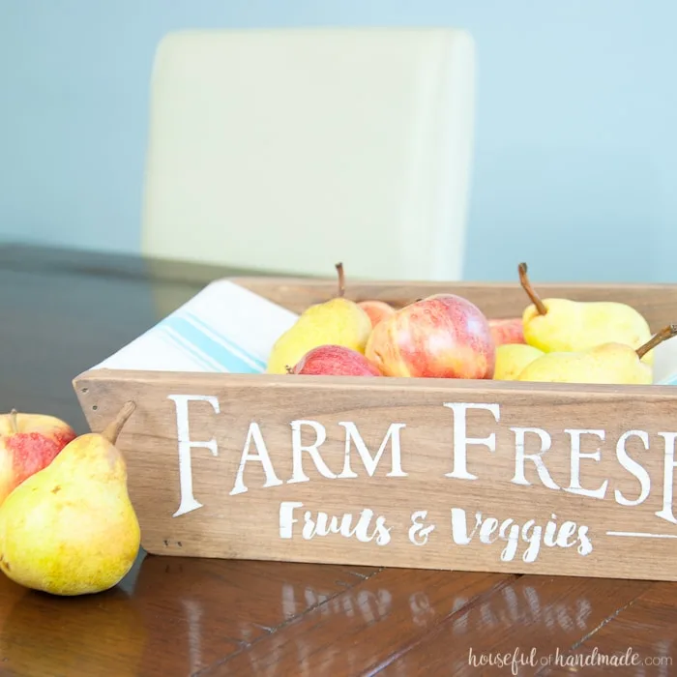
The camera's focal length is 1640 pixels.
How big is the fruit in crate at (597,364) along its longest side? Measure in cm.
Approx. 10.2 cm
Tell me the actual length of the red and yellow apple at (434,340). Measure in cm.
Approx. 8.2 cm
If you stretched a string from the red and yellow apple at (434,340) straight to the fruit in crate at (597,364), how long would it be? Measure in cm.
Approx. 11.0 cm
